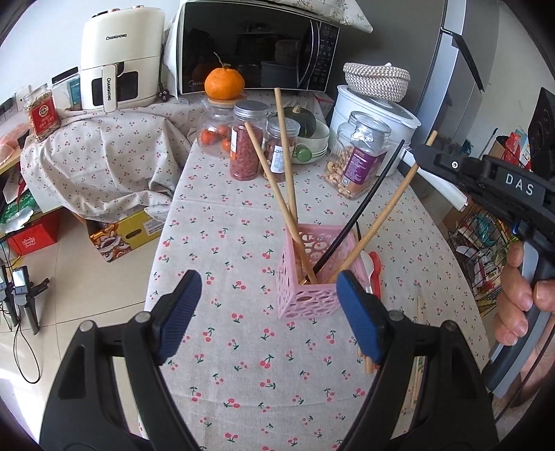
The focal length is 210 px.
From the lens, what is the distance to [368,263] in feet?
0.97

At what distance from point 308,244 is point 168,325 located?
0.19 meters

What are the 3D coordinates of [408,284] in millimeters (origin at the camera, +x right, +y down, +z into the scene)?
(238, 113, 292)

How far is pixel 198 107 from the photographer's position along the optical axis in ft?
1.56

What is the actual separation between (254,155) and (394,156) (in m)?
0.24

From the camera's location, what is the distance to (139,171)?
49.5 cm

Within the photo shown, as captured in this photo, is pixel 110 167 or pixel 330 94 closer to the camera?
pixel 110 167

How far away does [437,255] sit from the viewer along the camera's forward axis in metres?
0.34

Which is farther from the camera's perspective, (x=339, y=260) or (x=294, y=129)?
(x=294, y=129)

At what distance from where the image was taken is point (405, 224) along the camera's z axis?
39.3 cm

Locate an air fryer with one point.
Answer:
(122, 59)

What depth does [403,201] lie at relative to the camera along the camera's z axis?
0.45 metres

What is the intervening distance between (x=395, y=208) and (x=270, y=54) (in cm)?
49.0

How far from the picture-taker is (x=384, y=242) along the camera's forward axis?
1.154ft

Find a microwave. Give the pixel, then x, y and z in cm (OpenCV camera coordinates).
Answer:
(256, 48), at (-2.9, -41.9, 40.3)

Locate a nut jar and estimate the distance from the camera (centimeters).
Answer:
(360, 160), 35.4 centimeters

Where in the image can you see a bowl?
[319, 141]

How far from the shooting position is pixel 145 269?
56.4 cm

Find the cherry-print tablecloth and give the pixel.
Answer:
(243,365)

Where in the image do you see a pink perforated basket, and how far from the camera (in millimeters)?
(314, 295), 191 millimeters

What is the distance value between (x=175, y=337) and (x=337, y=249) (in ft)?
0.67

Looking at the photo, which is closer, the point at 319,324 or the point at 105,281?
the point at 319,324

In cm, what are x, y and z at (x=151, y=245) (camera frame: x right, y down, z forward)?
(-38.4, 9.0, 62.5)
